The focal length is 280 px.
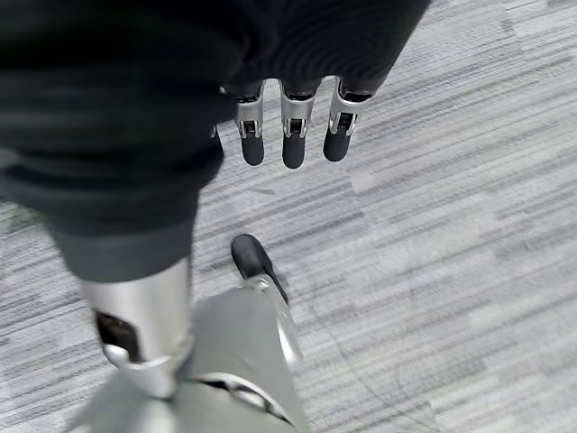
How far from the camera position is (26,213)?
22.78 inches

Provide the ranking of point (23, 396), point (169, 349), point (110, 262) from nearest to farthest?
1. point (110, 262)
2. point (169, 349)
3. point (23, 396)

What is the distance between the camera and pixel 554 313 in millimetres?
632

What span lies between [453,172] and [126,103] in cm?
71.0

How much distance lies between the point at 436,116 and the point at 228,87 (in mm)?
658

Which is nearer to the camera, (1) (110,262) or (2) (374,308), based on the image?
(1) (110,262)

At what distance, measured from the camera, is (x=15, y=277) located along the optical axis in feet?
1.905

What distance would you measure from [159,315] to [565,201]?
87.0cm

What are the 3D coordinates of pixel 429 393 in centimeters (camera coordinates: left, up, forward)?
(-33.8, -35.9, 62.4)

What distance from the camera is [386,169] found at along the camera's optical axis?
0.610 metres

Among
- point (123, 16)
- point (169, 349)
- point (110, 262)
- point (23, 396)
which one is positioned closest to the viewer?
point (123, 16)

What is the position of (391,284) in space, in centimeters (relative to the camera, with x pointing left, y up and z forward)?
(-25.4, -12.0, 62.0)

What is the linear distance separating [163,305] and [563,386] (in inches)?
36.95

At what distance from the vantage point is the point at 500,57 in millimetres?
609

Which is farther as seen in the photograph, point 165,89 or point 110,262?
point 110,262

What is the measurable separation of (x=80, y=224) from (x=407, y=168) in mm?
653

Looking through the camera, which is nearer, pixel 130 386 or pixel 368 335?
pixel 130 386

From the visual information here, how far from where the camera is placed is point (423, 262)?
0.623 m

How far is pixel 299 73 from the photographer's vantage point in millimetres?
80

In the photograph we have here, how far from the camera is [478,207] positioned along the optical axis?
0.622 m

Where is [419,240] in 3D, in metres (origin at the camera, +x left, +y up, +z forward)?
(-0.314, -0.023, 0.620)

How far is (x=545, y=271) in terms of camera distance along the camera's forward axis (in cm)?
63.0

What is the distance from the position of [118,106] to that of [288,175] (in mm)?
567
